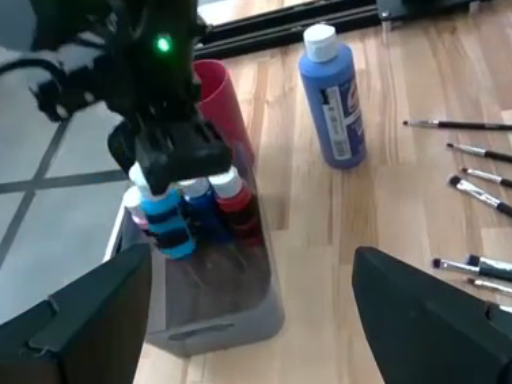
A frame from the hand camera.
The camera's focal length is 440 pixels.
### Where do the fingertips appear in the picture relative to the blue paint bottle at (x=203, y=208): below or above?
In the picture, the fingertips are below the blue paint bottle at (x=203, y=208).

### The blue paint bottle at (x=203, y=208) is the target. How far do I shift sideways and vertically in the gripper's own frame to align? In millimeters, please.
The gripper should go 24 mm left and 102 mm down.

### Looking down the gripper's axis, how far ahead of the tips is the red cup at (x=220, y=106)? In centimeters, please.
36.3 cm along the approach axis.

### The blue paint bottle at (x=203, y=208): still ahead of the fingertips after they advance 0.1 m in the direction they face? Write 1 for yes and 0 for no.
1

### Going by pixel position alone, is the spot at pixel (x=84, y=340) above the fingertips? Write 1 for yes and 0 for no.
0.

